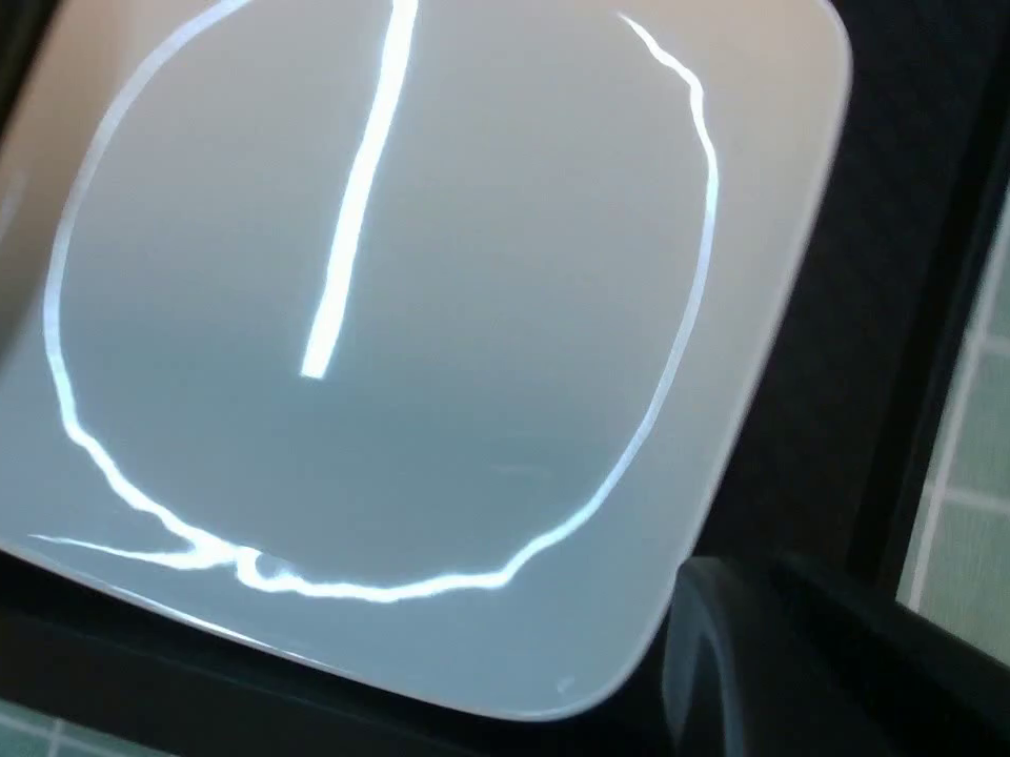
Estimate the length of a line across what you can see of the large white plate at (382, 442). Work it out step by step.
True size ≈ 24.5 cm
Edges: (6, 137), (750, 397)
Apparent size = √((750 − 6)² + (397 − 137)²) = 788 px
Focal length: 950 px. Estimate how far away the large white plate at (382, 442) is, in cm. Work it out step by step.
Depth = focal length × true size / apparent size = 950 × 24.5 / 788 = 29.5 cm
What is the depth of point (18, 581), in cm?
29.4
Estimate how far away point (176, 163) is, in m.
0.307
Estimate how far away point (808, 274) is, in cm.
29.0
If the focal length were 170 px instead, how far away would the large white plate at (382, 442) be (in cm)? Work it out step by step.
Depth = focal length × true size / apparent size = 170 × 24.5 / 788 = 5.3 cm
